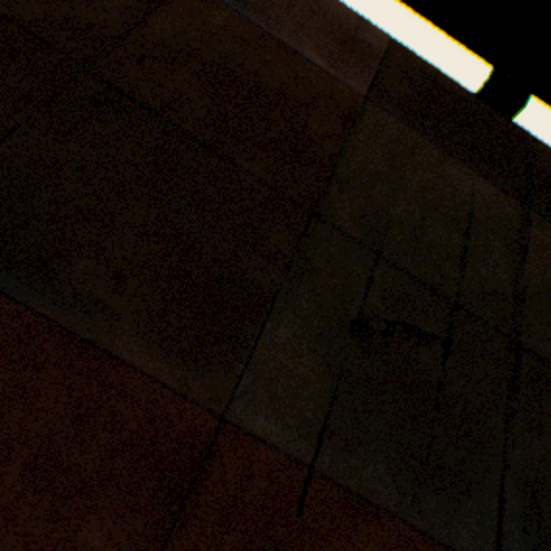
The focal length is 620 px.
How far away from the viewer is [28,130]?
3.10 meters

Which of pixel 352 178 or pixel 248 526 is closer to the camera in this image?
pixel 248 526

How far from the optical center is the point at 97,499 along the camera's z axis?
222 centimetres

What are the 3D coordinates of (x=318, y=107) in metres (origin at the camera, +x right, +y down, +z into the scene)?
(0.29, -1.15, 4.41)

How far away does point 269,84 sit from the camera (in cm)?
430

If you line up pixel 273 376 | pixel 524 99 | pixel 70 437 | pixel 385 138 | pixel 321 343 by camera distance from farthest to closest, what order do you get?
pixel 385 138 > pixel 321 343 > pixel 273 376 > pixel 70 437 > pixel 524 99

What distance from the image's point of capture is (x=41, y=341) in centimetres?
249

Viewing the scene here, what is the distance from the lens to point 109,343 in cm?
262

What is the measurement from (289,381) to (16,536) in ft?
4.46

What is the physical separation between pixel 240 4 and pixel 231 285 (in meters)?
2.60

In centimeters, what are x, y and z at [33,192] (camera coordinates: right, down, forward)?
(-113, -38, 290)

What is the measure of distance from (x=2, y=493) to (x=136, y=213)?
4.91ft

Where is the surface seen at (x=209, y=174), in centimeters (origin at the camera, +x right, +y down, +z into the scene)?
(-37, -55, 351)

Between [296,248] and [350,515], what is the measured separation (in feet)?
4.84

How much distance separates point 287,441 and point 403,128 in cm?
289

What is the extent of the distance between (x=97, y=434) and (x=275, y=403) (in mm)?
833

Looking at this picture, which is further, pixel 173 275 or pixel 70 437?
pixel 173 275

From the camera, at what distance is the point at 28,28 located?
11.6ft

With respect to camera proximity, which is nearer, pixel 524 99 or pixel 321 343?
pixel 524 99

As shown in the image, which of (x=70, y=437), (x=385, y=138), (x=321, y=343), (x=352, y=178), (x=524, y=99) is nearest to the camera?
(x=524, y=99)

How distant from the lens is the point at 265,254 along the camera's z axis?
3354 mm

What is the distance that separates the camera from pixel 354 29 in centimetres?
534

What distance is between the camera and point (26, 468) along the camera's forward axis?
7.13 feet
